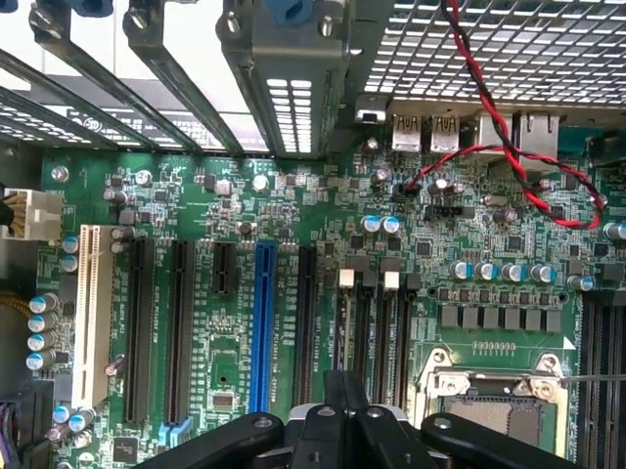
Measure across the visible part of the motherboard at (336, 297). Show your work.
True span ≈ 26.7 cm
Edges: (41, 303), (581, 293)
Apparent span = √((581 - 41)² + (303 - 293)²) = 540 px
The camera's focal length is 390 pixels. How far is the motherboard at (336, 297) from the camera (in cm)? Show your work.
Depth = focal length × true span / apparent span = 390 × 26.7 / 540 = 19.3 cm
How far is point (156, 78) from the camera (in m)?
0.106
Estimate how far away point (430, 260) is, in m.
0.194
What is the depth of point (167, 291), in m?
0.193
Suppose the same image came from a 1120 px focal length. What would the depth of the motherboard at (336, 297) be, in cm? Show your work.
Depth = focal length × true span / apparent span = 1120 × 26.7 / 540 = 55.4 cm
